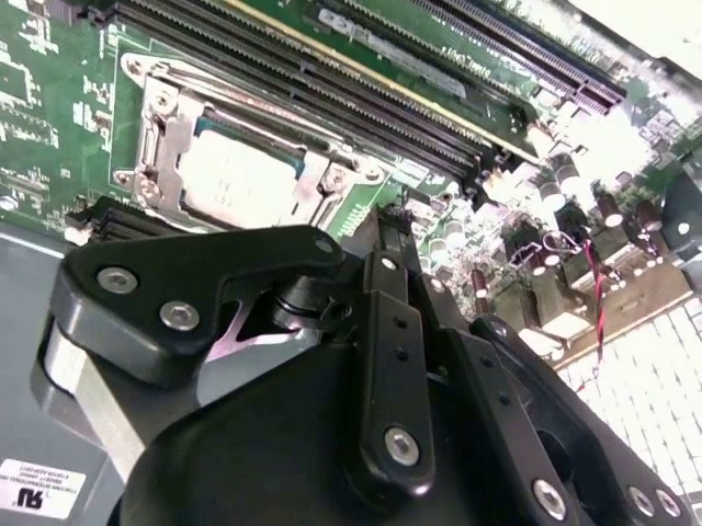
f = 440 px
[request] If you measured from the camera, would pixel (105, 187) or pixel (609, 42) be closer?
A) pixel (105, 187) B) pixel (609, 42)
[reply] B
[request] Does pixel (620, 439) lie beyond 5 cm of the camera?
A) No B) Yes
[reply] B
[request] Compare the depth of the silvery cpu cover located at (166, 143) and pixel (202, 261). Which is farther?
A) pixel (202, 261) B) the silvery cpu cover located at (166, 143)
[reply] B
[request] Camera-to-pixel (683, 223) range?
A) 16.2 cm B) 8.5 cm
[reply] A
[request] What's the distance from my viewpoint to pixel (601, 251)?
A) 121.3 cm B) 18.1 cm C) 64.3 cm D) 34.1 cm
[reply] B
